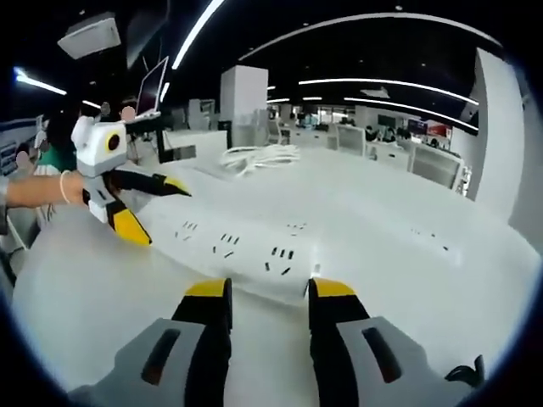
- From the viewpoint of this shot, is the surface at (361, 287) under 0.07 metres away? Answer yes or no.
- no
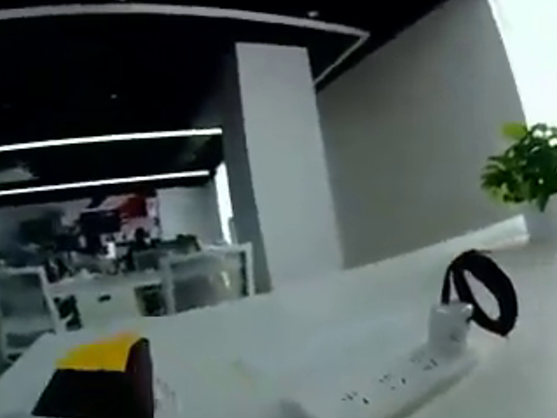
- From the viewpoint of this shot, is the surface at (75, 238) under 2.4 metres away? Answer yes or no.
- no
